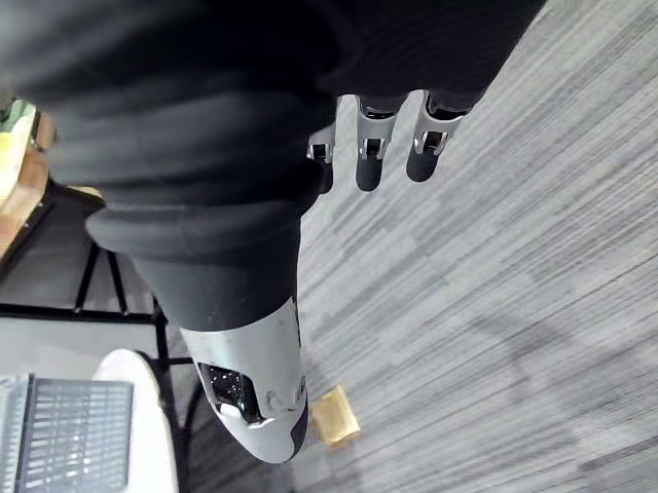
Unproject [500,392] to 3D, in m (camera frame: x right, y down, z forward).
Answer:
(0.319, 0.239, 0.550)

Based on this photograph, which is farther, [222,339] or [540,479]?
[540,479]

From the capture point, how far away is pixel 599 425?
0.456m

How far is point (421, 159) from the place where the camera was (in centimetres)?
16.6

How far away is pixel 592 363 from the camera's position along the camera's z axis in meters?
0.477

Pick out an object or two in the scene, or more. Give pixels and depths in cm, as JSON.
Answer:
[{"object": "basket", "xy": [62, 430], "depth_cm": 63.2}]

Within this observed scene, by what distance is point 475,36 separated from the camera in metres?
0.065

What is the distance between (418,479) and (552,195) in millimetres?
596

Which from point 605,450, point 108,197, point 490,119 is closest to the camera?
point 108,197

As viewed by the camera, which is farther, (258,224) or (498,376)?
(498,376)

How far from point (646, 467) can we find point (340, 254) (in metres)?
0.680

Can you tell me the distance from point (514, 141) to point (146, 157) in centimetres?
73.7

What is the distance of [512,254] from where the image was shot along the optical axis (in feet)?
1.909

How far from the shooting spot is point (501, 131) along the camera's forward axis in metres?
0.640

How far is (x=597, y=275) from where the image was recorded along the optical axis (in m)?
0.493

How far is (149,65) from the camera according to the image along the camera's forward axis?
1.66 inches

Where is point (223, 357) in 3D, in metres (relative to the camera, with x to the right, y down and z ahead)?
(-0.025, 0.026, 0.080)

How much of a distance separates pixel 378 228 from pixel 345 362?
35.2 cm
